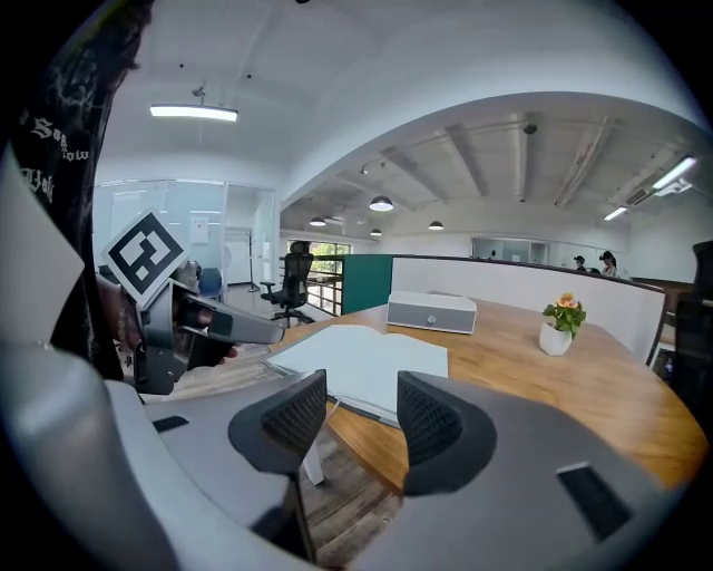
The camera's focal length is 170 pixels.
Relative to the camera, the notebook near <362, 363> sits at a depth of 27.0 cm.
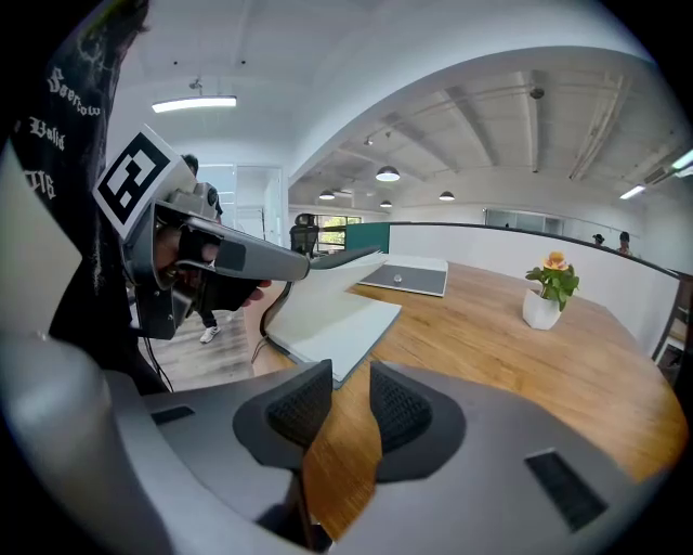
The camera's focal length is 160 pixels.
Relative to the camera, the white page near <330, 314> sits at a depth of 27.8 cm.
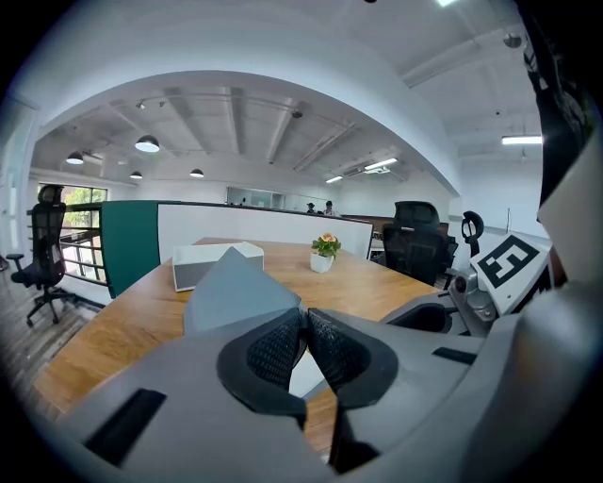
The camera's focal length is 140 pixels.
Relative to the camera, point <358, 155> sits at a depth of 425.2 cm.
